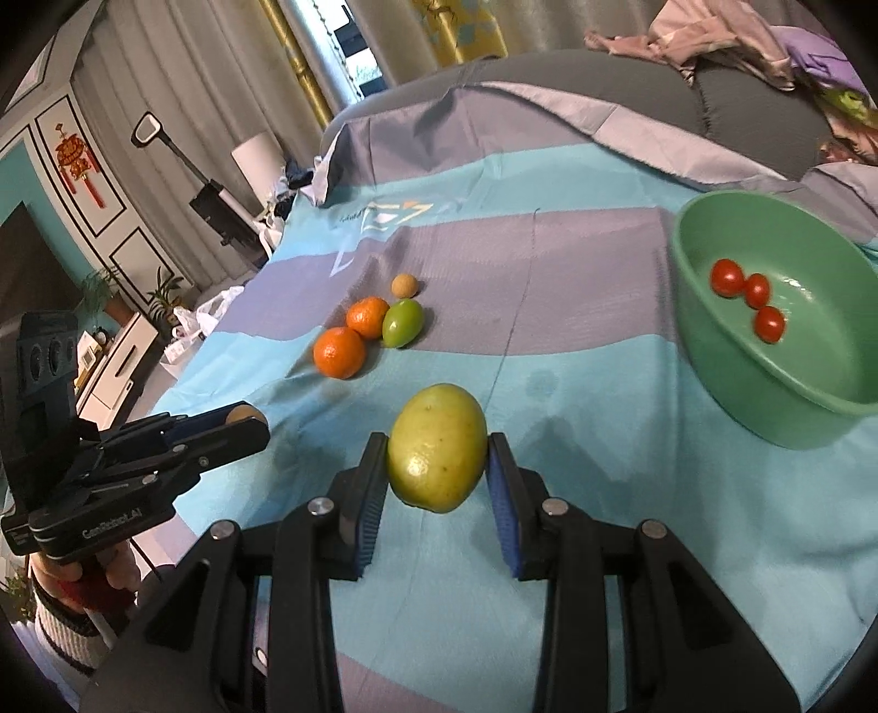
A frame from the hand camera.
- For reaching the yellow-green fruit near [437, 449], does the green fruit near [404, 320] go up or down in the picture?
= down
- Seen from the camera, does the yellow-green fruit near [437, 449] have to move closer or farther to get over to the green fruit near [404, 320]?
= farther
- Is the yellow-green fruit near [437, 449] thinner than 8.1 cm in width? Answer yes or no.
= yes
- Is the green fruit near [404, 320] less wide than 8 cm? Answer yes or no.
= yes
